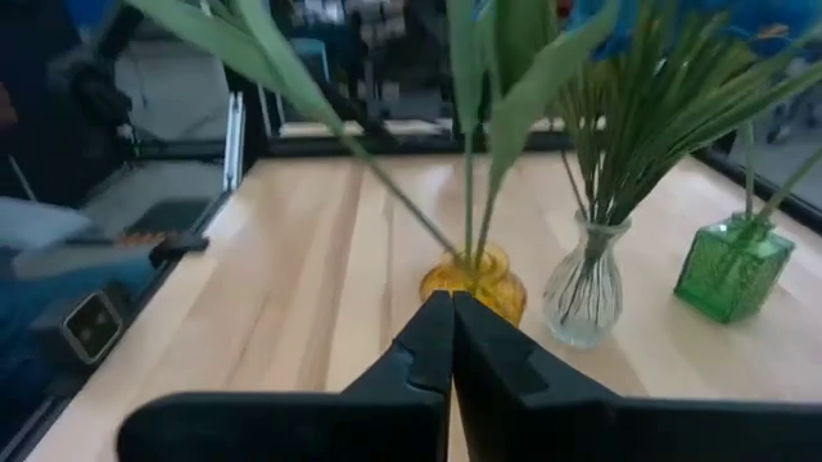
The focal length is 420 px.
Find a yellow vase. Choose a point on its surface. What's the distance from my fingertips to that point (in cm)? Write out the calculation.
Where the fingertips would meet: pixel (453, 303), depth ≈ 10.9 cm
Yellow vase: pixel (495, 285), depth ≈ 27.5 cm
Forward = object depth − fingertip depth = 27.5 − 10.9 = 16.6 cm
Right of the fingertips ≈ 4.4 cm
Down from the fingertips ≈ 1.6 cm
Total distance = √(forward² + right² + down²) = √(16.6² + 4.4² + 1.6²) = 17.2 cm
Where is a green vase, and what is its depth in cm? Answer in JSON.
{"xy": [727, 268], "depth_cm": 33.8}
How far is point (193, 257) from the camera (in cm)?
45.9
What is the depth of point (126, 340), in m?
0.352
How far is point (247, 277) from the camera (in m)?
0.425
